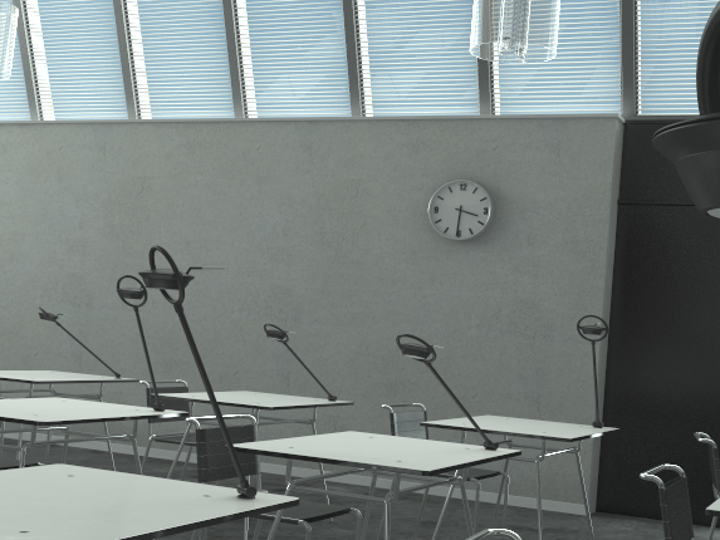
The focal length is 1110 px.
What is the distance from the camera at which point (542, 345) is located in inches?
279

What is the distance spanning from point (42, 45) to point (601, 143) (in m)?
4.76

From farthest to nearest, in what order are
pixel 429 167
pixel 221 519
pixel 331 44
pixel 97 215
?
pixel 97 215
pixel 331 44
pixel 429 167
pixel 221 519

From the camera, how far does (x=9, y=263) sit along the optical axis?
9.04 meters

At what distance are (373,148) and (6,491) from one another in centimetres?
558

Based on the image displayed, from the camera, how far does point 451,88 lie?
773cm

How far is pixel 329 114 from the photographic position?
26.7 ft

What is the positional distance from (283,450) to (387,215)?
14.0 feet

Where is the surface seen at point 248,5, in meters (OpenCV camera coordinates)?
(-0.83, -1.96, 8.27)

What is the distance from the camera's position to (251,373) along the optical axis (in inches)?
315

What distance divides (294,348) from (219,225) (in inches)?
43.8

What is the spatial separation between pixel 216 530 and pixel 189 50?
4251 mm

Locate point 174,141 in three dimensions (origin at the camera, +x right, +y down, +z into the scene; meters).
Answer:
(-1.41, -0.98, 8.49)

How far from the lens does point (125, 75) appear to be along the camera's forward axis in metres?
8.84

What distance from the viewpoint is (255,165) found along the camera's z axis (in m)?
8.16

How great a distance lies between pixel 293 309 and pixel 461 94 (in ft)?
6.27

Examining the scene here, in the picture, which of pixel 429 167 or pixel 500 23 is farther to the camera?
pixel 429 167

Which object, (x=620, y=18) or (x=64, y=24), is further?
(x=64, y=24)

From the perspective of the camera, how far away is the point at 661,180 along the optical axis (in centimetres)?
706

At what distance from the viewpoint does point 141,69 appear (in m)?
8.82

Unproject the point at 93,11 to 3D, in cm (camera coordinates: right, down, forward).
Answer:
(-210, -204, 886)

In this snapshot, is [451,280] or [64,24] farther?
[64,24]

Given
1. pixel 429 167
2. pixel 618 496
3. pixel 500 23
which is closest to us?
pixel 500 23
